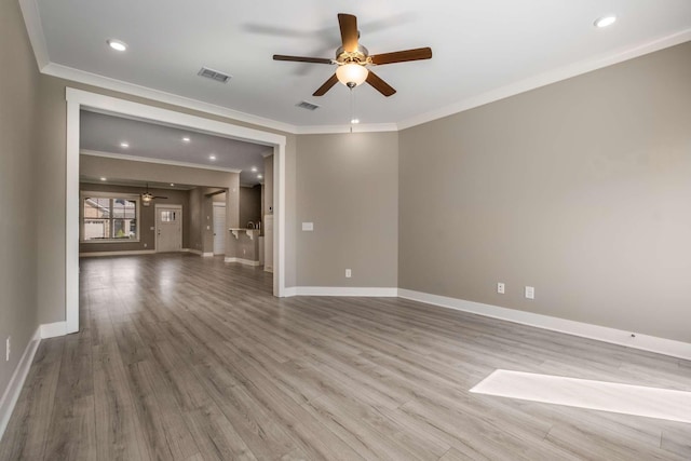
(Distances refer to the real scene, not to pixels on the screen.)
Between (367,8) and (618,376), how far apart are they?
11.3 ft

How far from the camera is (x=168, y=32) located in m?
2.62

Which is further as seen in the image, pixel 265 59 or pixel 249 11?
pixel 265 59

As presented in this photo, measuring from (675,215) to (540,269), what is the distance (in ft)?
3.88

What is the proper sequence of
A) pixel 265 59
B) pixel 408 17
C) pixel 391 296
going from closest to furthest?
pixel 408 17 → pixel 265 59 → pixel 391 296

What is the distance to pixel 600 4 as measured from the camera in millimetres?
2285

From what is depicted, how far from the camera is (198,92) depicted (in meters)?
3.76

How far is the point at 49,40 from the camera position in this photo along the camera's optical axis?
2.71 metres

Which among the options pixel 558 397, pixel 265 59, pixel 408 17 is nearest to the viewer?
pixel 558 397

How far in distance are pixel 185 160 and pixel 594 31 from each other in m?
8.89

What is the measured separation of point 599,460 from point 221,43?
3.96m

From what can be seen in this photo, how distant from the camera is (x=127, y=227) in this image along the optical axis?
39.5 feet

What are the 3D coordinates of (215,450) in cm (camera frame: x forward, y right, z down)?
(153, -66, 112)

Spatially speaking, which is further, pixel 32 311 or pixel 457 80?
pixel 457 80

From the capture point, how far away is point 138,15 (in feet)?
7.89

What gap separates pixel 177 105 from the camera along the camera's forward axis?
3.91 metres

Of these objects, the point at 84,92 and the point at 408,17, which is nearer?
the point at 408,17

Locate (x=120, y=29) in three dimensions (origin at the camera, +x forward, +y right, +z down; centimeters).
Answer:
(258, -194, -173)

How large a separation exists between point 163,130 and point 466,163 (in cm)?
537

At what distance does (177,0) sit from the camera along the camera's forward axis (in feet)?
7.36

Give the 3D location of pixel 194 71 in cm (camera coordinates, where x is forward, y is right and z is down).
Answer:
(327, -165, -174)

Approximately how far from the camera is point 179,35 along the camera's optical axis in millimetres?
2656

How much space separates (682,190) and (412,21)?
2.77 meters
